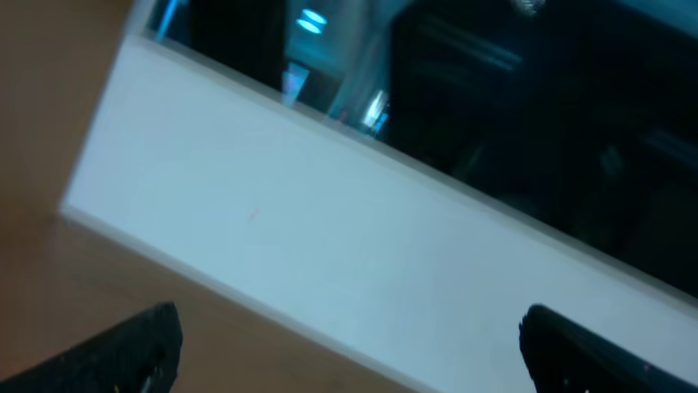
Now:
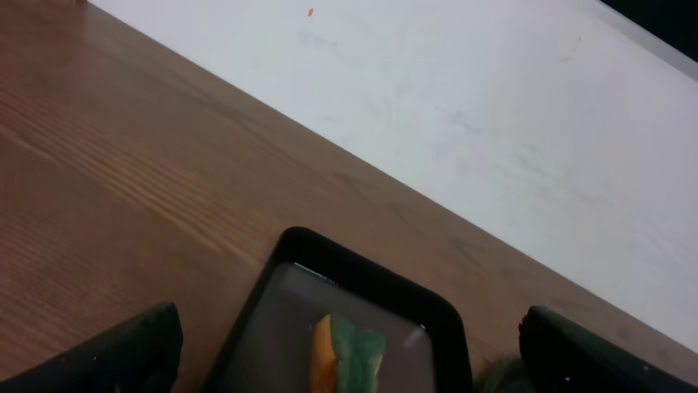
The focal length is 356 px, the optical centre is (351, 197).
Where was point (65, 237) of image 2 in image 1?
out of view
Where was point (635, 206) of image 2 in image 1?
hidden
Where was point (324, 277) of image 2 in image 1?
out of view
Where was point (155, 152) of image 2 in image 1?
hidden
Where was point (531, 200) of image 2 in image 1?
[450, 368]
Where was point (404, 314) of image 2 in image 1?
out of view
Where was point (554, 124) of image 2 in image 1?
[453, 302]
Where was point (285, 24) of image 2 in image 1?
[223, 237]
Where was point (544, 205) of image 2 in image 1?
[463, 372]
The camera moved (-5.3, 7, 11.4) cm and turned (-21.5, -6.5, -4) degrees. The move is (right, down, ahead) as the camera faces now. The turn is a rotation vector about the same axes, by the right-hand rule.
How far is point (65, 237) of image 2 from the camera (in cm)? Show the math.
In image 1: out of view, so can't triangulate
Depth by eye ≈ 25.3 cm
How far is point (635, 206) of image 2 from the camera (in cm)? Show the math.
In image 1: hidden, so can't triangulate
Depth by eye ≈ 57.2 cm
